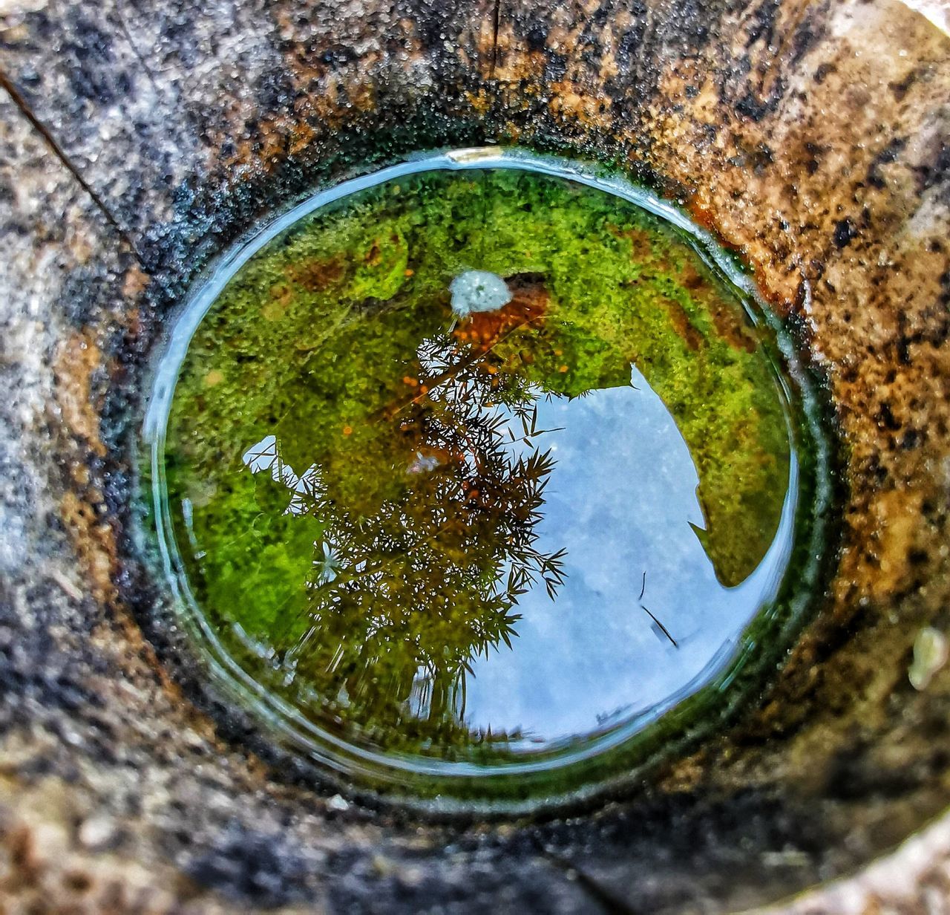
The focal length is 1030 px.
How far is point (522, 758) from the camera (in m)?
0.12
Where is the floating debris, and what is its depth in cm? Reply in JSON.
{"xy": [478, 292], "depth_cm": 13.8}
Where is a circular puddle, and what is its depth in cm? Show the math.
Position in the image: (482, 478)
Endpoints: (150, 412), (820, 545)
Size in pixels = √((820 − 150)² + (545 − 412)²) = 683 px
True size ≈ 8.7 cm
Depth = focal length × true size ÷ size in pixels = 1030 × 8.7 ÷ 683 = 13.1 cm
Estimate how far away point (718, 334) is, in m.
0.14
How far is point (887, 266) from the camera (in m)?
0.12
